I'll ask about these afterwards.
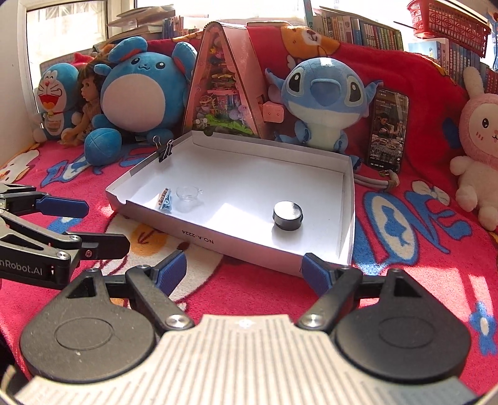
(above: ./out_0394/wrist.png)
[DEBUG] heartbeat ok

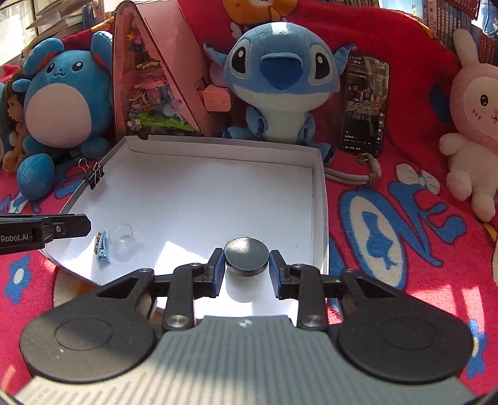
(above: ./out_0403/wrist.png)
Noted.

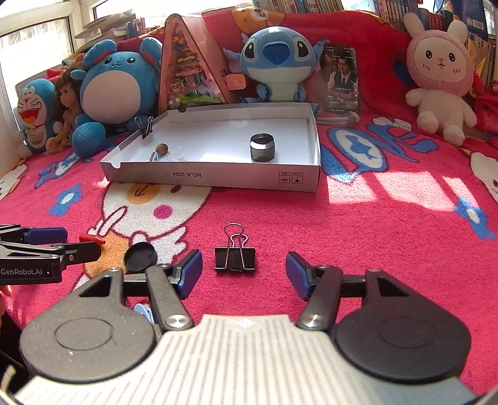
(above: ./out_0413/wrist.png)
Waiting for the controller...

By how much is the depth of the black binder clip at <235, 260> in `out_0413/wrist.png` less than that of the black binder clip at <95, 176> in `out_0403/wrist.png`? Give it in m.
0.084 m.

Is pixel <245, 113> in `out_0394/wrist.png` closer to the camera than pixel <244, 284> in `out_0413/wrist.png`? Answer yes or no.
No.

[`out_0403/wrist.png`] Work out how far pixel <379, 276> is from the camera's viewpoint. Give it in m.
Roughly 0.201 m.

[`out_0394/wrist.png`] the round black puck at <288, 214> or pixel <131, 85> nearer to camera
The round black puck at <288, 214>.

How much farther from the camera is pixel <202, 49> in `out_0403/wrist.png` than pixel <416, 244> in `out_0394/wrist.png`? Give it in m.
0.073 m.

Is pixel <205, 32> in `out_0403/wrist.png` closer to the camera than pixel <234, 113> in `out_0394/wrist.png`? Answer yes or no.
Yes.

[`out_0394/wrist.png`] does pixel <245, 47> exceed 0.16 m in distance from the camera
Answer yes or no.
Yes.

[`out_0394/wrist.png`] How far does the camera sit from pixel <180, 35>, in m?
Roughly 0.442 m.

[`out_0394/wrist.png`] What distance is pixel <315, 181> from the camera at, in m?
Roughly 0.346 m.

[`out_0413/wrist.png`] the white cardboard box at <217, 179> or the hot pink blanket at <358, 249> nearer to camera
The hot pink blanket.

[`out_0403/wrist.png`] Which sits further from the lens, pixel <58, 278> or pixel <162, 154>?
Pixel <162, 154>.

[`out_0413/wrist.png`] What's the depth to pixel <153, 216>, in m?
Roughly 0.244 m.

